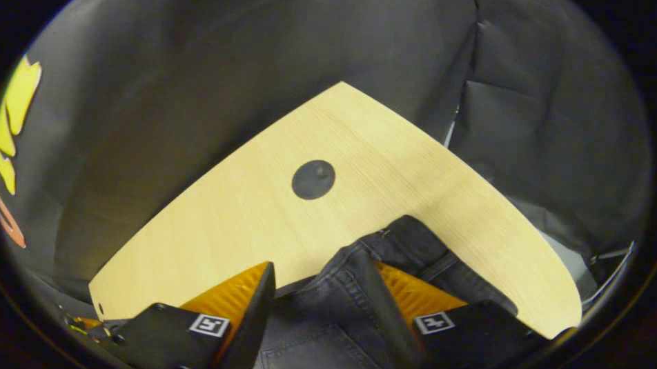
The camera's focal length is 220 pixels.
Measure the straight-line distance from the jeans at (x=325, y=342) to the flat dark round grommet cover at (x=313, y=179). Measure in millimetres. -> 198 millimetres.
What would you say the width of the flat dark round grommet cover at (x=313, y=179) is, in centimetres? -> 5.3 centimetres.
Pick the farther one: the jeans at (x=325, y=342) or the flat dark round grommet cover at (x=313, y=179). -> The flat dark round grommet cover.
